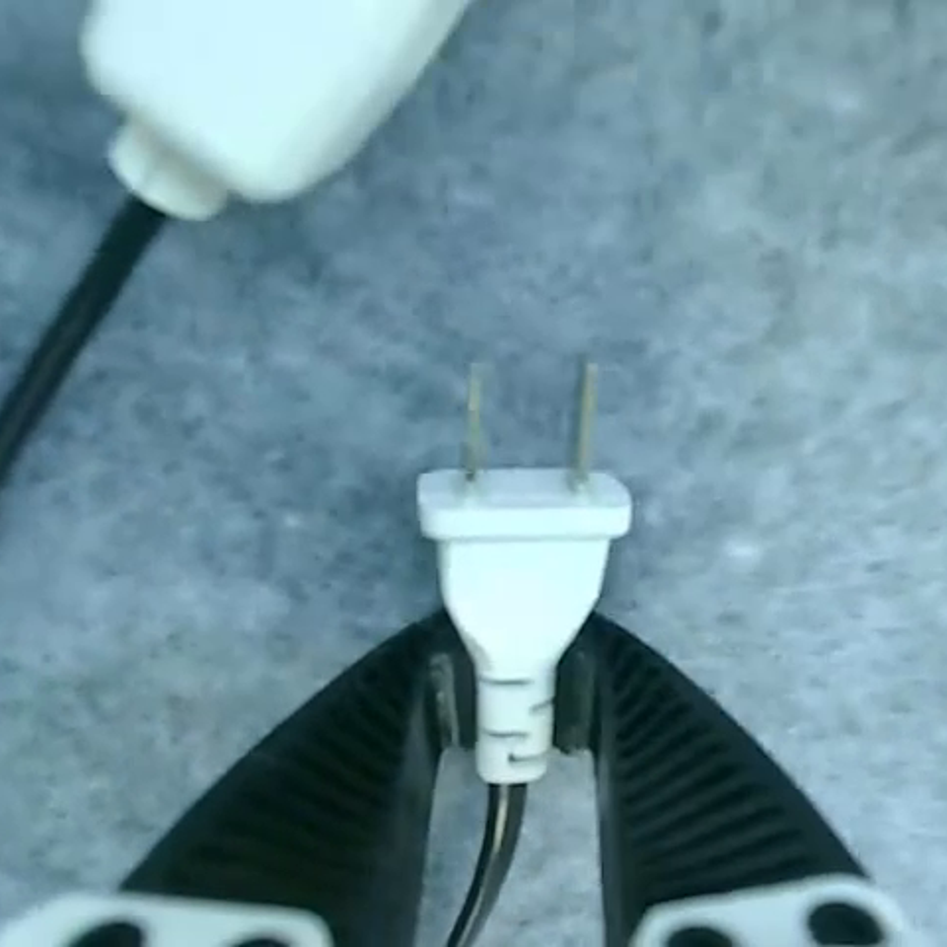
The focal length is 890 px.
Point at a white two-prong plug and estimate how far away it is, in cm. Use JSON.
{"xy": [523, 533], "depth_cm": 10.8}
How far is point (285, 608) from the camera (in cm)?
13.2
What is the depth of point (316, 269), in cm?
11.5
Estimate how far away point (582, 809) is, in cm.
14.4
